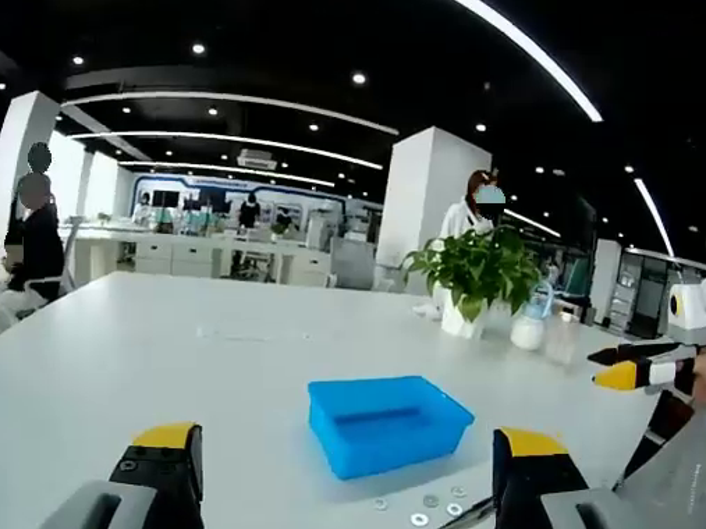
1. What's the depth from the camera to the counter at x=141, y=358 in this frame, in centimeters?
36.9 centimeters.
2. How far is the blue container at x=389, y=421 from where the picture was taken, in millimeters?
347 millimeters.
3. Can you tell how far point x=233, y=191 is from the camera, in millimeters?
The camera is 4849 millimeters from point x=233, y=191.
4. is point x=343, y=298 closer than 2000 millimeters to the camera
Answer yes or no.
yes
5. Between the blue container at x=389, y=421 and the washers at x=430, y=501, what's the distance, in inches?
Roughly 5.7 inches in a straight line.
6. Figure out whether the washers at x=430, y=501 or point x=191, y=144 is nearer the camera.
Looks like the washers at x=430, y=501.
